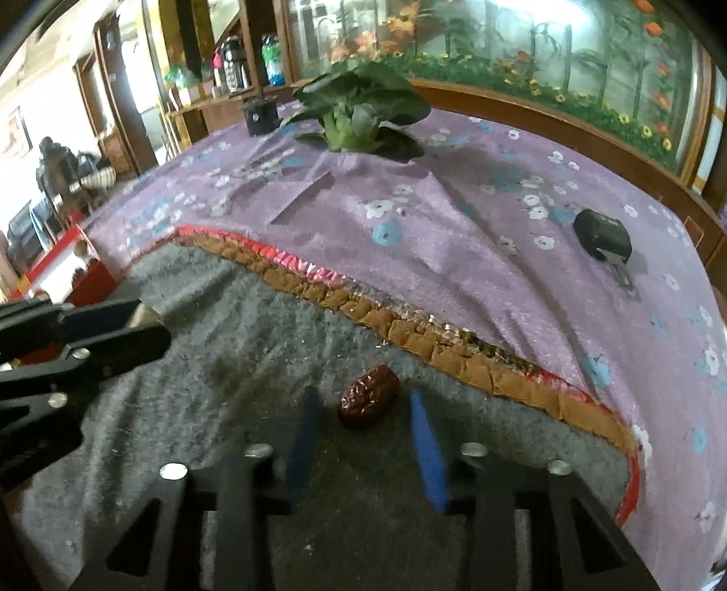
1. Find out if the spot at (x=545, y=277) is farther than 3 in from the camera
yes
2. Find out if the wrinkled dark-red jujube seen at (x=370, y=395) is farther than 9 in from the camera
no
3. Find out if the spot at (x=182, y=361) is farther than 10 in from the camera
no
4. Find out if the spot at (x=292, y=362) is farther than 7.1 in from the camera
no
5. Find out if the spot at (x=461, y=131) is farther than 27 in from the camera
no
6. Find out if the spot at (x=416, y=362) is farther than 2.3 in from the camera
yes
